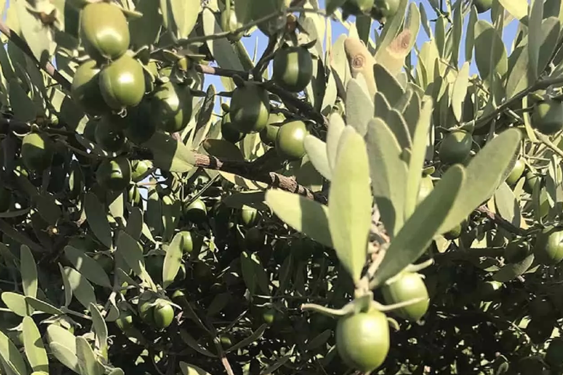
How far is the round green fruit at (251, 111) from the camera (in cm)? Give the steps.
Edges: (250, 83), (249, 133)
Real size ≈ 2.0 cm
Size in the image = √((250 - 249)² + (133 - 83)²) = 50 px
Focal length ≈ 570 px
Depth = focal length × real size / size in the image = 570 × 2.0 / 50 = 22.8 cm
